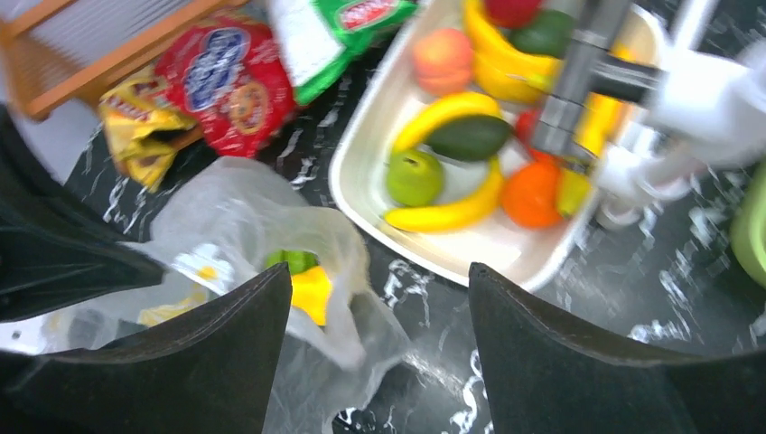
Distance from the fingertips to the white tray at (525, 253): 36.3 cm.
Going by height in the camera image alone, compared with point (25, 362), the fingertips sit higher.
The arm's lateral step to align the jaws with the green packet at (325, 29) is 6.1 cm to the left.
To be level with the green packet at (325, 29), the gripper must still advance 38.4 cm.
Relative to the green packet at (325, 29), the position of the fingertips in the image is lower.
